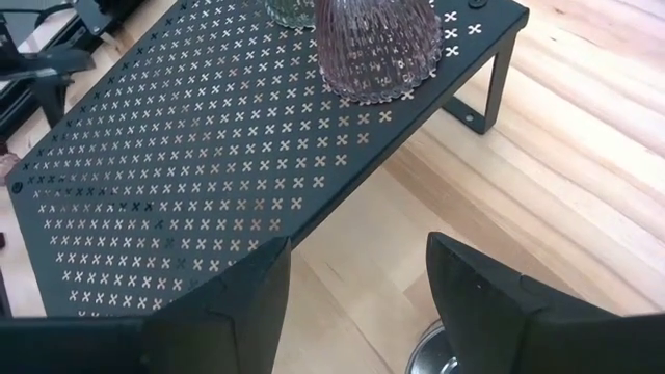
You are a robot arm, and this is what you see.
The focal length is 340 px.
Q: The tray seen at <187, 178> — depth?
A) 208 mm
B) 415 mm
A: A)
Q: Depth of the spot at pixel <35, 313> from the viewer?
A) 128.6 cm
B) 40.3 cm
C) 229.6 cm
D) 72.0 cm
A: B)
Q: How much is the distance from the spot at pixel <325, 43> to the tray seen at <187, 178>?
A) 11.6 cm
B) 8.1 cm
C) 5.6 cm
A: A)
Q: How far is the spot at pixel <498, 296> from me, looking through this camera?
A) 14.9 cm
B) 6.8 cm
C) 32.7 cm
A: B)
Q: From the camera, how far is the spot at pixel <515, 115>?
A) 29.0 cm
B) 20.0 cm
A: A)
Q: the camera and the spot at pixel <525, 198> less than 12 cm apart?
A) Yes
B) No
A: B)
